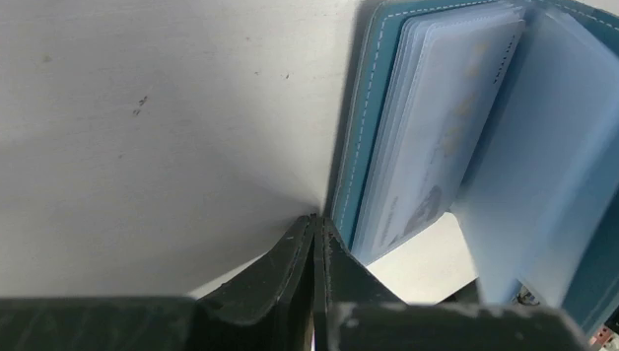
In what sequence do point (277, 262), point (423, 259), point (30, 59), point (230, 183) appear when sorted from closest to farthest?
point (30, 59) < point (277, 262) < point (230, 183) < point (423, 259)

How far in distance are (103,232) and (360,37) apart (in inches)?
3.24

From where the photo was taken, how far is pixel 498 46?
13.8 cm

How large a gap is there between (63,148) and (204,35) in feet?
0.121

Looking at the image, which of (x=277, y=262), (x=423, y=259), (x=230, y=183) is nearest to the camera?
(x=277, y=262)

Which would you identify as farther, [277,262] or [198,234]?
[198,234]

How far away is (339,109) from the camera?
0.128 meters

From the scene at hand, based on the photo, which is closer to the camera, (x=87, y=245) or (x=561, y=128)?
(x=87, y=245)

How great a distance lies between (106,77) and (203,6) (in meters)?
0.024

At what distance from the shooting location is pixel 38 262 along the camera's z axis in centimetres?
10.0

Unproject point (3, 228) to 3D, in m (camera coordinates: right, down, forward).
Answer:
(-0.063, 0.011, 0.091)

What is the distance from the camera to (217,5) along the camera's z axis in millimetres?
90

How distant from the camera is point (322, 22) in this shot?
107 millimetres

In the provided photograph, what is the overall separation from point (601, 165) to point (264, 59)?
3.93 inches

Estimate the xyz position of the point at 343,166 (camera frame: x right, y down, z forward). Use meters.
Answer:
(0.011, -0.003, 0.139)

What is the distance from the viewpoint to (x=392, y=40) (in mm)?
115

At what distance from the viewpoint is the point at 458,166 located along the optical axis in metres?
0.170

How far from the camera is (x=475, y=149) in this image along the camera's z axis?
0.570 ft

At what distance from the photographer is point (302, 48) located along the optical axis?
0.108 meters

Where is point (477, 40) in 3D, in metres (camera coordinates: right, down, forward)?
(0.052, -0.042, 0.129)

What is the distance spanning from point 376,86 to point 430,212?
7.7 cm

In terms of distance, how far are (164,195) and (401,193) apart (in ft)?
0.265

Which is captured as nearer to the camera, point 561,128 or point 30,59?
point 30,59
